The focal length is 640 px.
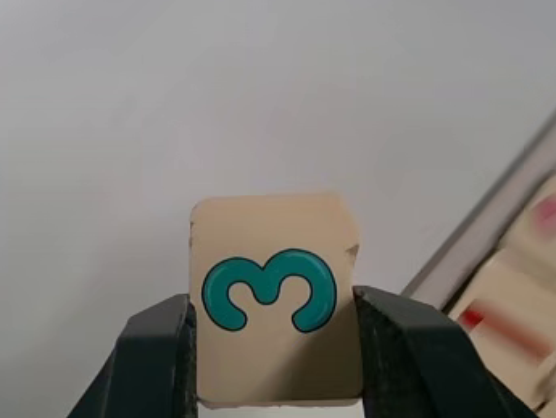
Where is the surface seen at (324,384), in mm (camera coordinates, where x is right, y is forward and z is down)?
(7, 94, 26)

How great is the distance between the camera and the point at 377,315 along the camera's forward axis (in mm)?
89

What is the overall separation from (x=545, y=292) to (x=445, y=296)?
24mm

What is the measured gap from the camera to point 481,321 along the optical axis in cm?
15.9

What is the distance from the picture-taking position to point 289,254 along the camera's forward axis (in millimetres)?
102

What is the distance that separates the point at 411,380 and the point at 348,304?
1.06 inches

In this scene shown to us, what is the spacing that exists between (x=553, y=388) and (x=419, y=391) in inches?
3.76

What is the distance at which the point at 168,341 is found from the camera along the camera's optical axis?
7.7 centimetres

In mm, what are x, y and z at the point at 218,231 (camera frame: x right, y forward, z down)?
(-10, 104, 4)

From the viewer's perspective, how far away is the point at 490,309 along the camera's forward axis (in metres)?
0.161

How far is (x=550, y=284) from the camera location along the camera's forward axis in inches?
6.50

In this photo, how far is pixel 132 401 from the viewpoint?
0.216 ft

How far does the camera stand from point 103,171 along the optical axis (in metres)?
0.189

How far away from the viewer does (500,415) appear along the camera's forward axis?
0.066 meters

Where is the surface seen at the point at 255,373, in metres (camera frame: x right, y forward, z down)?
(-0.003, 0.095, 0.025)
